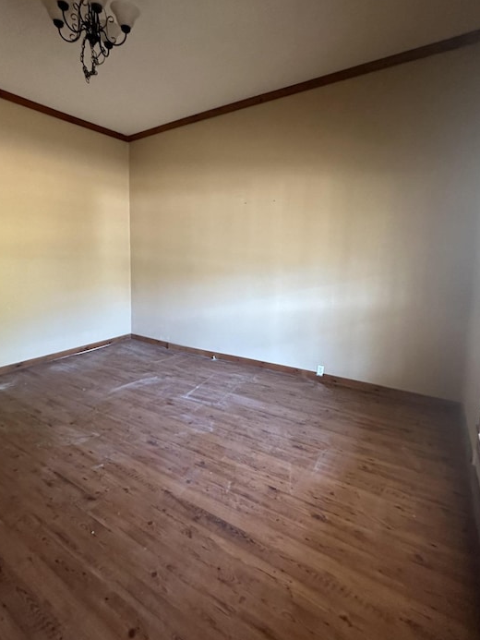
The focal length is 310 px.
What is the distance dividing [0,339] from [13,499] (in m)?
2.36

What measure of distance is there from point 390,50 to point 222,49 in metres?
1.46

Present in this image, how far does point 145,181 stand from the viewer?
14.8ft

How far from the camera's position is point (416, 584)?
1501 mm

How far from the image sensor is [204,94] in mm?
3336

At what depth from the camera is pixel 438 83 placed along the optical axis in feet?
8.69

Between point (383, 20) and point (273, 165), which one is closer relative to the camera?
point (383, 20)

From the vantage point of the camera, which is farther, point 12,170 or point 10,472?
point 12,170

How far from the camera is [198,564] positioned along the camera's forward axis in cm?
152

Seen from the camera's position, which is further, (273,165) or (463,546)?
(273,165)

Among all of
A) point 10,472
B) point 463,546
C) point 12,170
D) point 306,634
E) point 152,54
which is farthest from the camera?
point 12,170

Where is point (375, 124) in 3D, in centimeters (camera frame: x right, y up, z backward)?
(130, 190, -295)

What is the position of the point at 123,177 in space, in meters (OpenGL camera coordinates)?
(-1.82, 2.22, -4.59)

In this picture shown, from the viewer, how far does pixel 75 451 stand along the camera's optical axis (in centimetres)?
226

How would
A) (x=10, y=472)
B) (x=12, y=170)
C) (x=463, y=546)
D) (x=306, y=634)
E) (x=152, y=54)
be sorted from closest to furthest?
(x=306, y=634) → (x=463, y=546) → (x=10, y=472) → (x=152, y=54) → (x=12, y=170)

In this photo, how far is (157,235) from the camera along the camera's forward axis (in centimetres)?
456

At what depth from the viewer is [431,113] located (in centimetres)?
272

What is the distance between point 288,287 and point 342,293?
61 cm

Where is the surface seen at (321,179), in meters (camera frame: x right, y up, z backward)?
(0.86, 1.52, -3.27)

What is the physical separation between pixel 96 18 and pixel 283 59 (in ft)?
5.41

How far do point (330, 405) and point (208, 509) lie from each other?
1.66 m

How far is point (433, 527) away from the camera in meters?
1.79

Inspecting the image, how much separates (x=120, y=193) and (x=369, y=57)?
358cm
